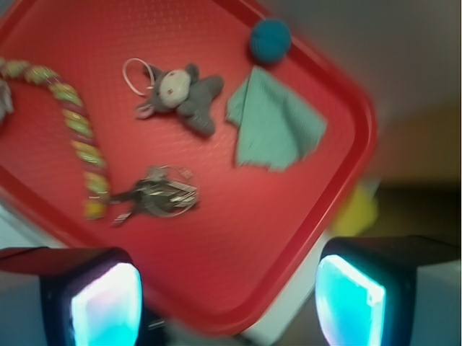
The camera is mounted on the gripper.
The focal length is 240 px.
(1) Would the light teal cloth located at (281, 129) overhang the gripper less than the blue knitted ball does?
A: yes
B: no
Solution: B: no
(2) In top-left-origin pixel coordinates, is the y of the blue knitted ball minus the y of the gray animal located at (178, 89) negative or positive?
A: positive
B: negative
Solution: B: negative
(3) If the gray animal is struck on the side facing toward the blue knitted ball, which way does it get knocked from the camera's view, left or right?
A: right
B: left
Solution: B: left
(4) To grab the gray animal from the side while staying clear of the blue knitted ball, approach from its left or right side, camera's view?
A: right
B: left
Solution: B: left
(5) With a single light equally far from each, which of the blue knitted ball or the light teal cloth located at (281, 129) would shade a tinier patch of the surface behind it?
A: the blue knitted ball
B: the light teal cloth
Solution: A: the blue knitted ball
